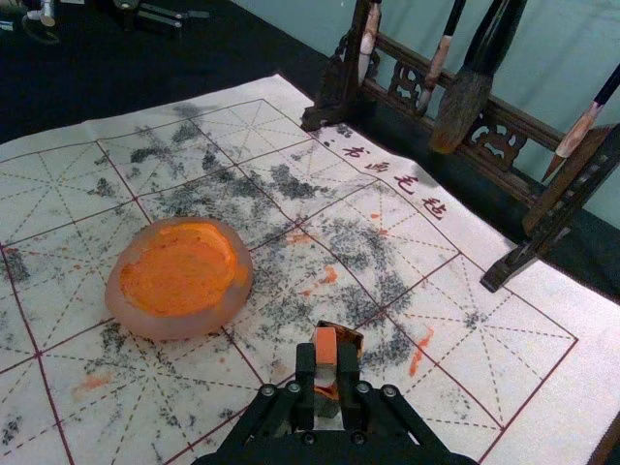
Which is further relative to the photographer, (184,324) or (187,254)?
(187,254)

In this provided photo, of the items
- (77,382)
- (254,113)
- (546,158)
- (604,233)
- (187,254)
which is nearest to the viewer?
(77,382)

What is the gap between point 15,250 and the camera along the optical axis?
275 millimetres

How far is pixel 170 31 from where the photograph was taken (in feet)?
1.07

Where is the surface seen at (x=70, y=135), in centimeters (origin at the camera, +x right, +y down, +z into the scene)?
(-23.5, -9.7, 37.4)

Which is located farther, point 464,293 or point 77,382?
point 464,293

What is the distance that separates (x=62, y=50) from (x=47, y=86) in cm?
9.7

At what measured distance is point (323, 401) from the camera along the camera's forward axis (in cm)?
20.1

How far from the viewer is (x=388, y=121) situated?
456 mm

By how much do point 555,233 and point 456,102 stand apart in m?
0.13

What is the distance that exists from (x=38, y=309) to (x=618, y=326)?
40.3 cm

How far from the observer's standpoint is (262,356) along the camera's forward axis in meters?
0.24

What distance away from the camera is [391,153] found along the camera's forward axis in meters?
0.41

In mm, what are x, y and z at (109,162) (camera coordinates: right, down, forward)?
(-184, -66, 353)

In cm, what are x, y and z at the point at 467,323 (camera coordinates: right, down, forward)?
(11.4, 6.4, 27.0)

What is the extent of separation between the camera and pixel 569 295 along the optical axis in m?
0.29

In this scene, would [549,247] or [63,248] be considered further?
[549,247]

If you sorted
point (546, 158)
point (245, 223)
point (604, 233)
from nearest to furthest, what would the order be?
point (245, 223) → point (604, 233) → point (546, 158)

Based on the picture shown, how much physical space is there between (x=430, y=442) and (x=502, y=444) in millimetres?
142

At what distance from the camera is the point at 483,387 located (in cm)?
23.8

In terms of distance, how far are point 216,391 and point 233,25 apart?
1.957 feet

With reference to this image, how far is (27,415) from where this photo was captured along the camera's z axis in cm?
20.3

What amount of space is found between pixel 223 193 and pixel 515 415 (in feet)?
0.90
